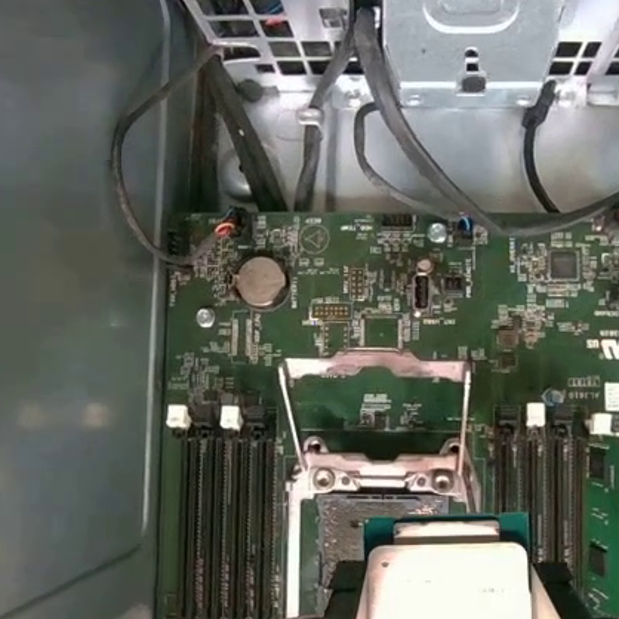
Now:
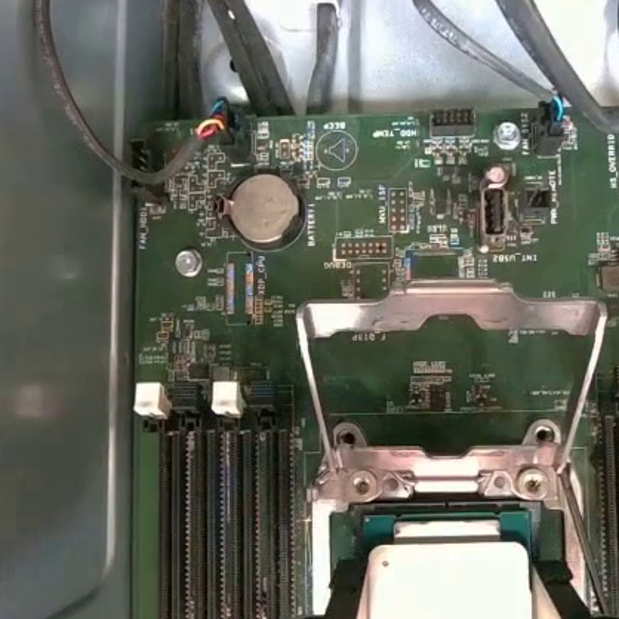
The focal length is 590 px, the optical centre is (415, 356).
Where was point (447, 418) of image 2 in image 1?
[386, 434]
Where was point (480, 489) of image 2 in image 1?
[407, 486]
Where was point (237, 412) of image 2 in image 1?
[238, 427]
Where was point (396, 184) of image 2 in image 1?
[356, 265]
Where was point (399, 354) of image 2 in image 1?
[354, 388]
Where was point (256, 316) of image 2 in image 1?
[253, 357]
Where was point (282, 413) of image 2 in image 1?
[269, 428]
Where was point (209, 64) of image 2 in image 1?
[224, 163]
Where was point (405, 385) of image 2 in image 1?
[357, 410]
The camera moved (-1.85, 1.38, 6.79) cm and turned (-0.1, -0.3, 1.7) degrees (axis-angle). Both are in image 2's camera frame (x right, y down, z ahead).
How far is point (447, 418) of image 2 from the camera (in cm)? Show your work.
Same point in image 1: (386, 434)
Lens distortion: small
Without the rotation = (386, 434) rotated by (0.1, 0.3, -1.7) degrees = (391, 434)
Shift in x = 391 - 447 = -56 px
Pixels from centre = 391 - 415 = -24 px
Depth = (focal length * move right - pixels from centre * move ahead) / shift = (590 * (-1.85) - (-24) * 6.79) / (-56) = (-1091.5 - (-162.96)) / (-56) = -928.54 / (-56) = 16.6 cm
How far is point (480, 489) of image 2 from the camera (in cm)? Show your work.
Same point in image 1: (407, 486)
Lens distortion: small
Without the rotation = (407, 486) rotated by (0.1, 0.3, -1.7) degrees = (414, 485)
Shift in x = 414 - 480 = -66 px
Pixels from centre = 414 - 415 = -1 px
Depth = (focal length * move right - pixels from centre * move ahead) / shift = (590 * (-1.85) - (-1) * 6.79) / (-66) = (-1091.5 - (-6.79)) / (-66) = -1084.71 / (-66) = 16.4 cm
